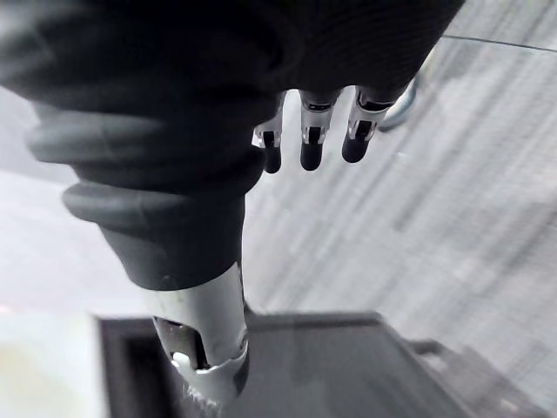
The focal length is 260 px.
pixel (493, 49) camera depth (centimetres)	55.0
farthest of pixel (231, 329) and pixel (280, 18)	pixel (231, 329)
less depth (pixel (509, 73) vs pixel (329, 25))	pixel (329, 25)
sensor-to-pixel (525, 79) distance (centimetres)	50.6
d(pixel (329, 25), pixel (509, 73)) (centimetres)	71.1
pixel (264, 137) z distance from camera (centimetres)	15.6
